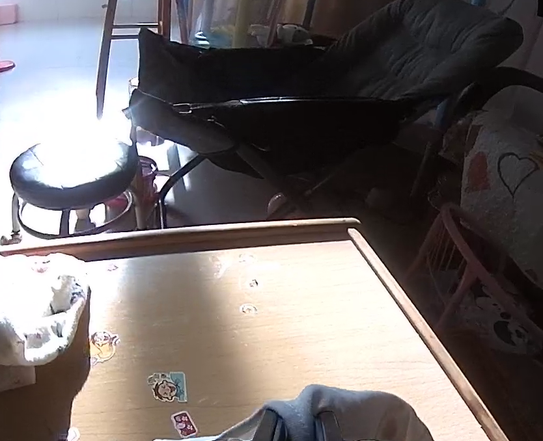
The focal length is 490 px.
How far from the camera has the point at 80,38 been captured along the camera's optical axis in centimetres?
307.5

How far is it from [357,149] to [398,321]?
55.9 centimetres

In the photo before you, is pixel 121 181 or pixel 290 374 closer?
pixel 290 374

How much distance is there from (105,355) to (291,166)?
637mm

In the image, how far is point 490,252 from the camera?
1.156 metres

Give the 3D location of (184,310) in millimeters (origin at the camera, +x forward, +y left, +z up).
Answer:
(414, 76, -76)

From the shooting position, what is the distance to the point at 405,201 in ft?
5.117

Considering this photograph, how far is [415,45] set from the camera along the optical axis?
3.675ft

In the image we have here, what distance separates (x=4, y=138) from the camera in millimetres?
1690

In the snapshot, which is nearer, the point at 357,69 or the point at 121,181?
the point at 121,181

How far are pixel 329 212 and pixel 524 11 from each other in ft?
3.361

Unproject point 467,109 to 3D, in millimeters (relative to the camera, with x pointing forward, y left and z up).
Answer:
(1351, -571, 348)

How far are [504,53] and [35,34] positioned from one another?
132.71 inches

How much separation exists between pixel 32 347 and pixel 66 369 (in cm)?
4.4

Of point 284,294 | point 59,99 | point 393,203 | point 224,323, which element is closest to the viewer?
point 224,323

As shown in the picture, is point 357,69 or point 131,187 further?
point 357,69

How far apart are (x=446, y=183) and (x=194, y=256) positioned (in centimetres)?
101.0

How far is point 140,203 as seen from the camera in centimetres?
113.8

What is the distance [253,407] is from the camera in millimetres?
338

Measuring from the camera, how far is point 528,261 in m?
1.003

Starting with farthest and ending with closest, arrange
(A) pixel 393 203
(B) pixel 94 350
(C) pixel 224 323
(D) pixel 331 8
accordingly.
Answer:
(D) pixel 331 8
(A) pixel 393 203
(C) pixel 224 323
(B) pixel 94 350

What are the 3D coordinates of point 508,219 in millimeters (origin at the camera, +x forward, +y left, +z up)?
(1072, -560, 18)

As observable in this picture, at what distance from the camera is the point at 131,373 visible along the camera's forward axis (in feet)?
1.141
